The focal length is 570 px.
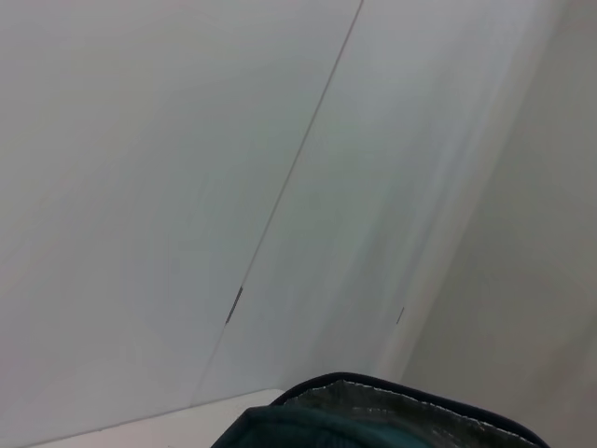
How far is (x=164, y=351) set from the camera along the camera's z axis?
1.746ft

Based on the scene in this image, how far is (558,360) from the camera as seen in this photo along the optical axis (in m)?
1.401

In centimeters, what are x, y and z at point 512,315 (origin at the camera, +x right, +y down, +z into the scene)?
(55.9, 22.5, 145.5)

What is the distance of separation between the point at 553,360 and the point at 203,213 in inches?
47.43

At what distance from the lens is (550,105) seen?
1.480m

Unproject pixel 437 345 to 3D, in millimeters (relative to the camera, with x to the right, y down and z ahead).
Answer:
(386, 319, 1524)

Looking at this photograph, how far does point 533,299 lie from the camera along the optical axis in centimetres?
144.1

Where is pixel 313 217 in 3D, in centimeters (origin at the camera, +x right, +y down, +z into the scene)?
(2.6, -1.1, 68.7)

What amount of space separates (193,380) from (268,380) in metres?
0.188

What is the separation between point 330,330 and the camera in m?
0.896

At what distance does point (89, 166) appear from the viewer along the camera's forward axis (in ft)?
1.230

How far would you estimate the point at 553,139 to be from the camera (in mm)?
1467

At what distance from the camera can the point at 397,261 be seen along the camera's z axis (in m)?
1.059

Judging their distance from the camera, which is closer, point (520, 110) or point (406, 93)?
point (406, 93)

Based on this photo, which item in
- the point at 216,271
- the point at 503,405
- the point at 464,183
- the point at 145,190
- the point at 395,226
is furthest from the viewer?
the point at 503,405

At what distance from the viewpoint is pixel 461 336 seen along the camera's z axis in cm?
150.1

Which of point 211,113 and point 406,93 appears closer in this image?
point 211,113

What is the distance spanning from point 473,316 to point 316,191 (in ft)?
3.219

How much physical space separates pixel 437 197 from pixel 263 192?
0.640 metres

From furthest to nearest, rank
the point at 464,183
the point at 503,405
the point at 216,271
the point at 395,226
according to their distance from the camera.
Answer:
the point at 503,405
the point at 464,183
the point at 395,226
the point at 216,271

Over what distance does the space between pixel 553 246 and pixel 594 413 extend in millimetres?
404

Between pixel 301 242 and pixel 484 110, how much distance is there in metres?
0.664
